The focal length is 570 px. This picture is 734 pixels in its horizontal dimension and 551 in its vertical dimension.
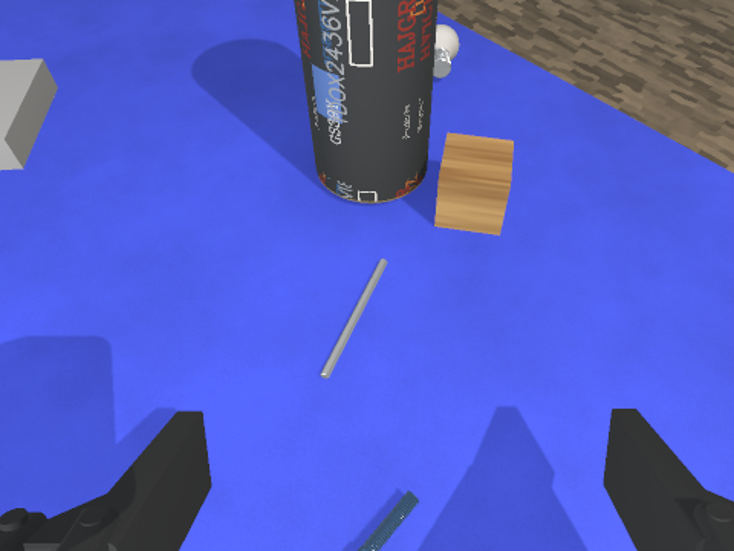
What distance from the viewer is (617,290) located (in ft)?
0.739

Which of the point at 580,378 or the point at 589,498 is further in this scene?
the point at 580,378

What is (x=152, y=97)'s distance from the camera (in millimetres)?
317

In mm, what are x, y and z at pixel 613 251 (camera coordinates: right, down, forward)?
(107, -10, 238)

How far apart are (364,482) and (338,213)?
12.2 cm

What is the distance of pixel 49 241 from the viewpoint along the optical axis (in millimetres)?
252

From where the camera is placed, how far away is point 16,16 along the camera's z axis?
0.375 metres

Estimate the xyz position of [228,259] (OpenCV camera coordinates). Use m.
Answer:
(-0.057, -0.007, 0.242)

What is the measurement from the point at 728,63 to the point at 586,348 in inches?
68.51

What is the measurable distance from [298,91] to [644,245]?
0.652ft

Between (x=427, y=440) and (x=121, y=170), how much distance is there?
194mm

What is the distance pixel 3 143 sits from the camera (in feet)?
0.887

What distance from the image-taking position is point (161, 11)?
0.377 meters

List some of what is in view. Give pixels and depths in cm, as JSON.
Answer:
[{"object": "bulb", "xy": [444, 49], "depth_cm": 31.4}, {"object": "can", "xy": [369, 92], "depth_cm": 21.1}, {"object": "block", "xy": [474, 184], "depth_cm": 22.7}]

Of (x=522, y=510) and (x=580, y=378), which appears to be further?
(x=580, y=378)

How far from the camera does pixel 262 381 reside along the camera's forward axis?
0.206 meters

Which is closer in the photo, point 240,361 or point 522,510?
point 522,510

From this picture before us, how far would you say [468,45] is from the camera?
347 millimetres
